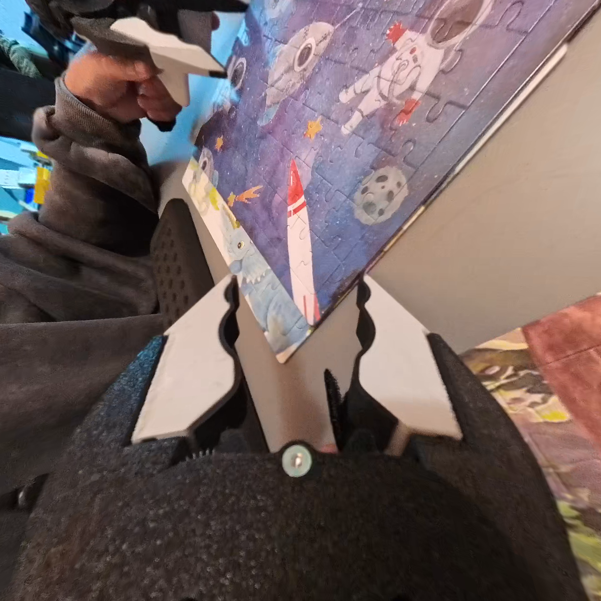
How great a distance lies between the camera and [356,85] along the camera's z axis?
0.167m

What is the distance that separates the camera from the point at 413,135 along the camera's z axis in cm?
13.9

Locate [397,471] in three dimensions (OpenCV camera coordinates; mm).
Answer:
(19, 34, 50)

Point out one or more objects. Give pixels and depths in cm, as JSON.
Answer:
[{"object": "pale blue dinosaur puzzle", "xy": [260, 279], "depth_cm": 21.9}]

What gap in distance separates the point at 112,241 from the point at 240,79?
11.97 inches

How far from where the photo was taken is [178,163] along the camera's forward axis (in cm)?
35.9

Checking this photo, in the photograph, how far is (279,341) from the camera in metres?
0.198

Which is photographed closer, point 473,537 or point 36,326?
point 473,537

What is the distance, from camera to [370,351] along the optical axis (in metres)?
0.083

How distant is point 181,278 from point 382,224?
22.4cm

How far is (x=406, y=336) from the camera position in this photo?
0.089 metres

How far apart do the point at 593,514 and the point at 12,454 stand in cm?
37.9

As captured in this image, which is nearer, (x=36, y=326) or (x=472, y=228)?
(x=472, y=228)

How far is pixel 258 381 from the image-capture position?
0.210m

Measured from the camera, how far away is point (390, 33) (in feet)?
0.502

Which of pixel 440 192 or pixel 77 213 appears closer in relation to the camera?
pixel 440 192

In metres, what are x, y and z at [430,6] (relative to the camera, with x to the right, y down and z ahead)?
(0.071, -0.162, 0.139)

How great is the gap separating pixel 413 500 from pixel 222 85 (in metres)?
0.388
